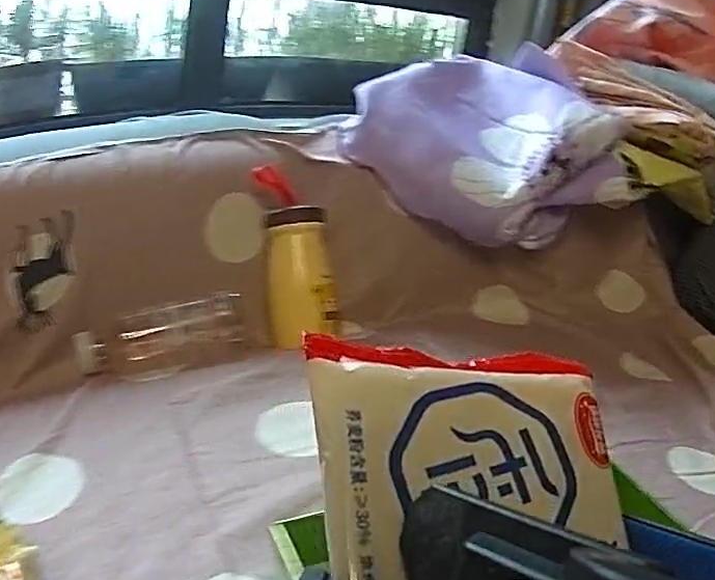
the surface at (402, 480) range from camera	12.0 centimeters
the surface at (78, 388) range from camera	52.4 centimeters
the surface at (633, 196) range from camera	69.9 centimeters
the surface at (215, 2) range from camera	116.5 centimeters
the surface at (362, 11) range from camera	138.5 centimeters
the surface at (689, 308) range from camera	80.6 centimeters
